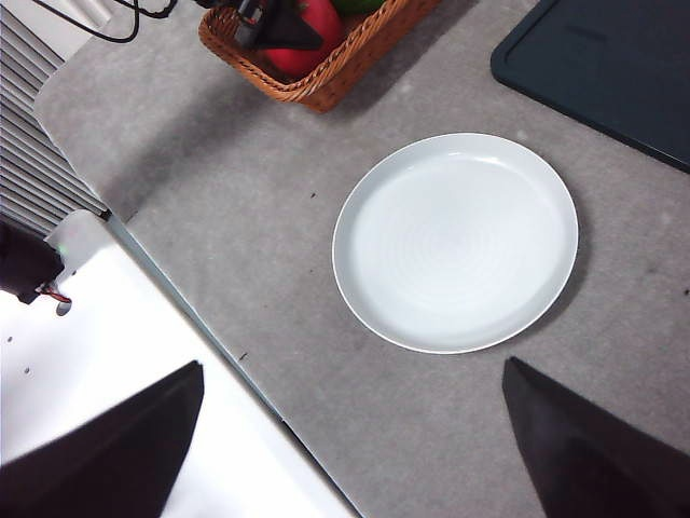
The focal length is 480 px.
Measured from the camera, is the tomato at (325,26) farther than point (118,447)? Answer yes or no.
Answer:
yes
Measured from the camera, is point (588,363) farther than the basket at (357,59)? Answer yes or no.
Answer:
no
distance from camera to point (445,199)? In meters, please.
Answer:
0.402
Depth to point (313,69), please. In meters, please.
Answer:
0.491
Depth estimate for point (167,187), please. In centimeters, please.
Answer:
52.6
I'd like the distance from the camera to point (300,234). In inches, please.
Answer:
17.4
